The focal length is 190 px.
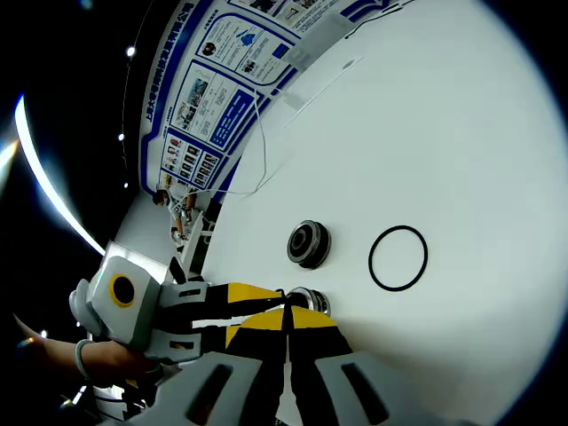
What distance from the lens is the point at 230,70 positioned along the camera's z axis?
1.568 meters

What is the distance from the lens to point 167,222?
381.8 centimetres

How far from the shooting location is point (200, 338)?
0.360 feet

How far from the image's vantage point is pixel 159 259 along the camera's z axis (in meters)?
3.480

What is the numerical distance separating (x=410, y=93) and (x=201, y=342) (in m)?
0.305

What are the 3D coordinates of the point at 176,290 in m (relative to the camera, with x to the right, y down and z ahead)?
(-0.108, 0.069, 0.150)

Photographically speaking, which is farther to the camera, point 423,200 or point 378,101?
point 378,101

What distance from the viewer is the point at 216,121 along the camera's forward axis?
7.233 feet

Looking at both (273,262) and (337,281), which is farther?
(273,262)

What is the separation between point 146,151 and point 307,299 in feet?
12.788

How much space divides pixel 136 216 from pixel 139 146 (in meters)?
1.803

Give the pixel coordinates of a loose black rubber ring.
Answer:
(398, 257)

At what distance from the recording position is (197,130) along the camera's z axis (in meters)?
2.333

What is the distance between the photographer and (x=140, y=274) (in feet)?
0.424

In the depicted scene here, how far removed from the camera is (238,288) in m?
0.142

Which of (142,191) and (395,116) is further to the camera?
(142,191)

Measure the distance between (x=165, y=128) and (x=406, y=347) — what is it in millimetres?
3321

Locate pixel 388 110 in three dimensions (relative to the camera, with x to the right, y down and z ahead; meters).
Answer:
(0.113, -0.122, 0.161)

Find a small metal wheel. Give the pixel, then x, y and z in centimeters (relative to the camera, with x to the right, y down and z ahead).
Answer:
[310, 303], at (1.6, 6.1, 12.6)
